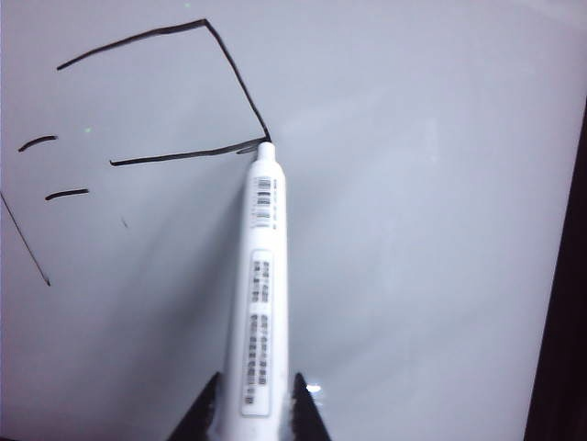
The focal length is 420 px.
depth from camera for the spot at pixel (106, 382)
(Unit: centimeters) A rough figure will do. Approx. 32 centimeters.
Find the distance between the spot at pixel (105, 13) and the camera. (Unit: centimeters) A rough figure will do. Approx. 16 centimeters.
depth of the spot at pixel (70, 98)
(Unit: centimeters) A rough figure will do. Approx. 18 centimeters.
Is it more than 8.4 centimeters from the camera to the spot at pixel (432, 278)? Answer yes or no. Yes.
